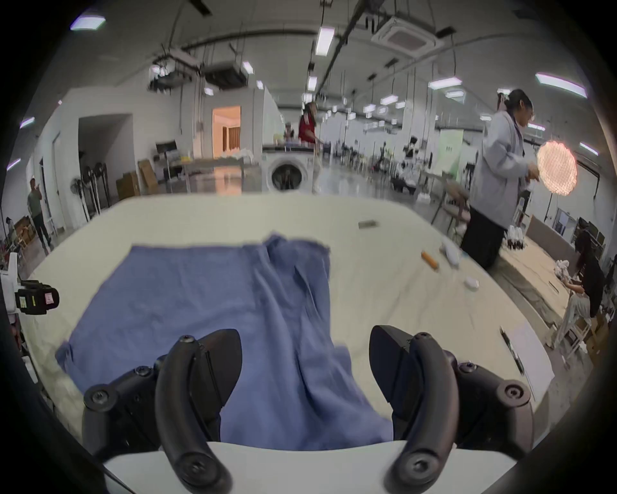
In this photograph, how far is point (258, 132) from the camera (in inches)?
222.29

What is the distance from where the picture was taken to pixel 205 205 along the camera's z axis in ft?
2.498

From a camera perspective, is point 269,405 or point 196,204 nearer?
point 269,405

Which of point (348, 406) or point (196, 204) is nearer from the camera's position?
point (348, 406)

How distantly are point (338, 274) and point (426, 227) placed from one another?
2.027ft

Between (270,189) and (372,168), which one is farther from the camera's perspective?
(372,168)

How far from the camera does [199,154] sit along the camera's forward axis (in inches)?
215.26

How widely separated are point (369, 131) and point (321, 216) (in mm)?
7962

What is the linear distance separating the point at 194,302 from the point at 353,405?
32.4 centimetres

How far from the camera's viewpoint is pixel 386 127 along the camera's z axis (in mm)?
6337

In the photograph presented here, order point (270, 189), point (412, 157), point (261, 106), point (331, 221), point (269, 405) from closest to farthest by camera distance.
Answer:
point (269, 405), point (331, 221), point (270, 189), point (412, 157), point (261, 106)

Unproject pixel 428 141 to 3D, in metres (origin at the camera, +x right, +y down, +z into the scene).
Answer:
(4.561, -4.011, 5.194)

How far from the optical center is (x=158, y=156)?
4.007 metres

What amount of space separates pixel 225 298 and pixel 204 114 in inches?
305.17

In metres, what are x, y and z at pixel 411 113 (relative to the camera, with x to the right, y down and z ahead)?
(3.763, -4.900, 4.776)

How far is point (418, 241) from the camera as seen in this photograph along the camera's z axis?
60.2cm

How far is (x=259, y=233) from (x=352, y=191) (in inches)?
140.71

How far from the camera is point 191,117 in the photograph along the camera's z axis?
172.65 inches

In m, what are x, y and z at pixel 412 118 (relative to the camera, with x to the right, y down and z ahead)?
(3.795, -4.685, 4.867)

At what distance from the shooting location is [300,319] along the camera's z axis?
0.976 ft

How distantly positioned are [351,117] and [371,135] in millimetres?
1132

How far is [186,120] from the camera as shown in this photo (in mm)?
4385

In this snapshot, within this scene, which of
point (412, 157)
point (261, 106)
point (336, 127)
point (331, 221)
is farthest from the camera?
point (336, 127)
